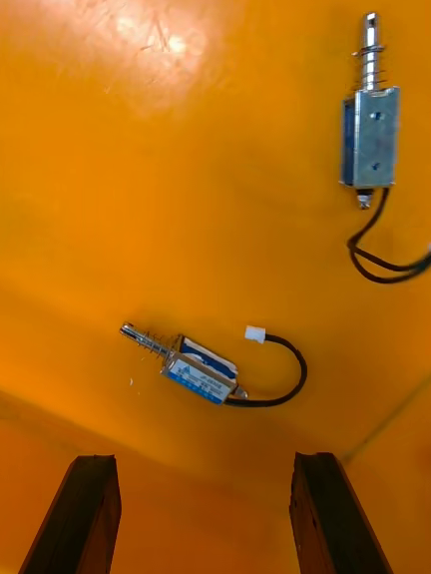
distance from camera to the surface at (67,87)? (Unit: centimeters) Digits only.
13.0

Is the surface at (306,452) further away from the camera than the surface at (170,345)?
yes

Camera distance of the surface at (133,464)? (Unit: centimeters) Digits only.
19.3

